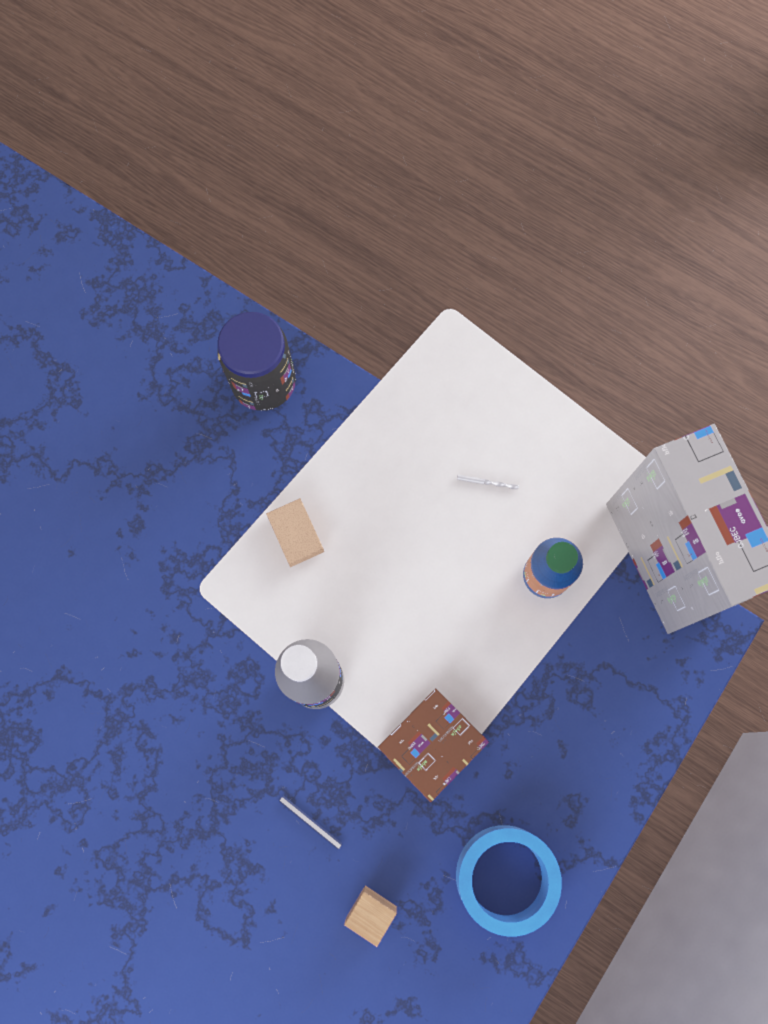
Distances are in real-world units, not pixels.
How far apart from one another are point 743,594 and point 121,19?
175.1 cm

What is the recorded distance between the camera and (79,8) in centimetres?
206.5

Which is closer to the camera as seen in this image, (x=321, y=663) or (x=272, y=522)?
(x=321, y=663)

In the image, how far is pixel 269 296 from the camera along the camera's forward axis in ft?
6.32

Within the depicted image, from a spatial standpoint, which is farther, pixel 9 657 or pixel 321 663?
pixel 9 657

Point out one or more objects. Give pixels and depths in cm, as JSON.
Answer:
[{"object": "box", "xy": [295, 532], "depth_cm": 114.1}, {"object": "block", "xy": [370, 916], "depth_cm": 102.5}]

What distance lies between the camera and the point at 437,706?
1.09 meters

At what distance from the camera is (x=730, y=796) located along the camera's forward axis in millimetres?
1610

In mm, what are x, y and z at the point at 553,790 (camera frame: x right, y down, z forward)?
(178, 292, 1099)

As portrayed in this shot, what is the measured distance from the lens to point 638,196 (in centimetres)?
196.7

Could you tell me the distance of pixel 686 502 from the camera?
3.091 feet

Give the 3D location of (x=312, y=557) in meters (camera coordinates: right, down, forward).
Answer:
(-0.079, 0.050, 1.155)

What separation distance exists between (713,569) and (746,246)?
1.21m

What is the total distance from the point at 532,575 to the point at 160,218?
121.2 centimetres

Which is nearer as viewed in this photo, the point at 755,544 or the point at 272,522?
the point at 755,544

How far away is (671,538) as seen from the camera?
100.3 centimetres

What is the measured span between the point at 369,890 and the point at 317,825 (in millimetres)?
83

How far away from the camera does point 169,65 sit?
6.676 feet
